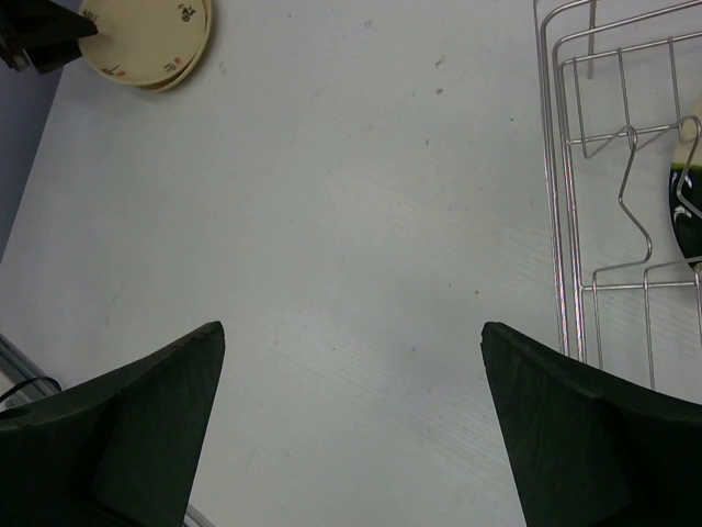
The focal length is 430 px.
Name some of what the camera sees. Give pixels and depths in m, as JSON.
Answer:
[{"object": "green-rimmed plate", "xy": [686, 220], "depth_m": 0.288}]

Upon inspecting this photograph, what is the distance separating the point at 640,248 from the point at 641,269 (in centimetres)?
1.5

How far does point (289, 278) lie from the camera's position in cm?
43.2

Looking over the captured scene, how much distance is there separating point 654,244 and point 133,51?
22.97 inches

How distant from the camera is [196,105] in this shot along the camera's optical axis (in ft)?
1.65

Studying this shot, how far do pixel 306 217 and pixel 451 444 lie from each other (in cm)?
24.4

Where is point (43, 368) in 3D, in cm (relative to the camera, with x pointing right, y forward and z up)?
(-42.9, 58.4, -14.0)

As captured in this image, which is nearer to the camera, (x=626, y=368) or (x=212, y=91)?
(x=626, y=368)

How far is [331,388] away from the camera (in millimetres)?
403

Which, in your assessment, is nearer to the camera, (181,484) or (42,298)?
(181,484)

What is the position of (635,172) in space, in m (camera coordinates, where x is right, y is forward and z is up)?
(0.207, 0.316, 0.069)

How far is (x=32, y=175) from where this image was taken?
629 millimetres

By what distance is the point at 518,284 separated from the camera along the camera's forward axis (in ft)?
1.13

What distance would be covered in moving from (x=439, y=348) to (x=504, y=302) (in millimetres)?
66

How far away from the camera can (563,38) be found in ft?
1.04

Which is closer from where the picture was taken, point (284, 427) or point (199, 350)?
point (199, 350)

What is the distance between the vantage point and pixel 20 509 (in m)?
0.06

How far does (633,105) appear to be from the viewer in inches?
12.59
